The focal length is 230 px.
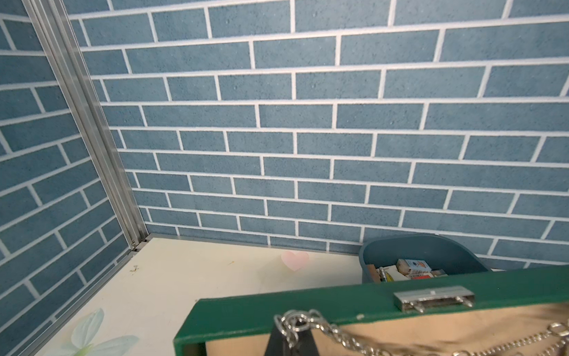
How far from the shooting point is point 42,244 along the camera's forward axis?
0.391 m

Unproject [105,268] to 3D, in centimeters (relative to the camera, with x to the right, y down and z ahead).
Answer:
(-37.8, 17.9, 49.1)

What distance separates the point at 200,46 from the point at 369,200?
0.352m

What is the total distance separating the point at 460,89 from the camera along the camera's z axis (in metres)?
0.304

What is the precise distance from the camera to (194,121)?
40.5cm

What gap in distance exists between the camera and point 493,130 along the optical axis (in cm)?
31.9

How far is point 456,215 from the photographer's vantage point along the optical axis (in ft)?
1.254

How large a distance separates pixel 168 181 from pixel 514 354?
0.514 meters

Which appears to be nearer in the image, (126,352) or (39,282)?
(126,352)

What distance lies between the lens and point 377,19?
0.288 metres

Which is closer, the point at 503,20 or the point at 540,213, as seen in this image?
the point at 503,20

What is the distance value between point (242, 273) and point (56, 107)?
0.408 metres

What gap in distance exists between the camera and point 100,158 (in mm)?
452

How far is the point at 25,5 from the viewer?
325 millimetres

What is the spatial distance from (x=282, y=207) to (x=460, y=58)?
0.334 meters

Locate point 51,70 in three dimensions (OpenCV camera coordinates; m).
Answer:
(-0.370, -0.161, 0.385)

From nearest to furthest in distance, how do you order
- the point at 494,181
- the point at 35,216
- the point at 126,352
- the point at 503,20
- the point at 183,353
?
the point at 183,353 < the point at 503,20 < the point at 126,352 < the point at 494,181 < the point at 35,216

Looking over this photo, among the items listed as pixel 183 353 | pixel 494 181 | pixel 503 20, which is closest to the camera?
pixel 183 353

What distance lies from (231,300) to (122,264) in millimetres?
468

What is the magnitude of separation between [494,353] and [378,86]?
288 millimetres

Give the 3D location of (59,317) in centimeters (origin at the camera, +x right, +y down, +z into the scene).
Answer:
(-40.1, 23.2, 41.3)

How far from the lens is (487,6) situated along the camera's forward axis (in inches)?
10.48

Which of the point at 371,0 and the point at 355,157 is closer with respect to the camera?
the point at 371,0
